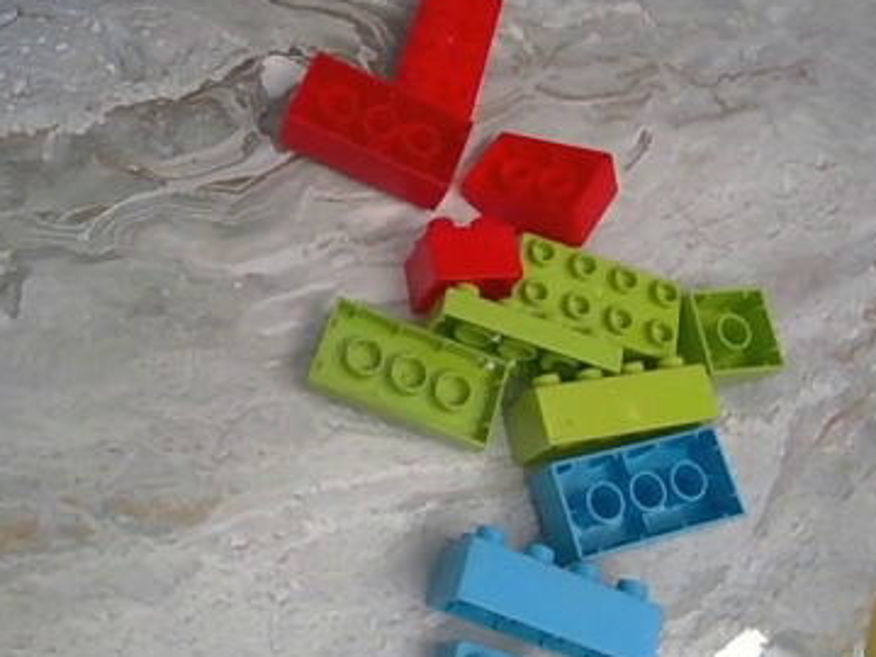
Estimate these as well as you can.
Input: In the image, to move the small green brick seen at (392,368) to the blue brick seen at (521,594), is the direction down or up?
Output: down
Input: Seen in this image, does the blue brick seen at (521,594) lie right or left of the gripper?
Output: right
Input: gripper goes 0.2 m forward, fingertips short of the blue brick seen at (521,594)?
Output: no
